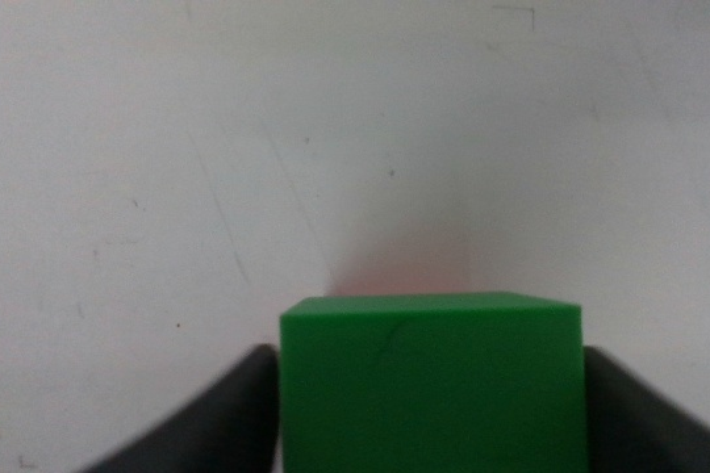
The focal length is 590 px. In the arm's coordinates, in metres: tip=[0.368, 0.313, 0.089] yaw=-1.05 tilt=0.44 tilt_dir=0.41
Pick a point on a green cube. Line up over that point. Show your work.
Green cube: pixel (430, 382)
Going straight down, the gripper lands at: (421, 393)
Error right in the picture ≈ 0.000 m
Error up in the picture ≈ 0.004 m
Picture right, in the arm's axes = (cos(yaw), sin(yaw)) = (cos(-1.05), sin(-1.05)) = (0.498, -0.867)
Picture up, in the arm's axes = (-sin(yaw), cos(yaw)) = (0.867, 0.498)
Move = error right × picture right + error up × picture up = 0.000 × (0.498, -0.867) + 0.004 × (0.867, 0.498) = (0.003, 0.002) m
Target = tip + move = (0.368, 0.313) + (0.003, 0.002) = (0.371, 0.315) m
Distance to move = √(0.003² + 0.002²) = 0.004 m
Already lined up (within 0.02 m)? 0.004 < 0.02, so yes
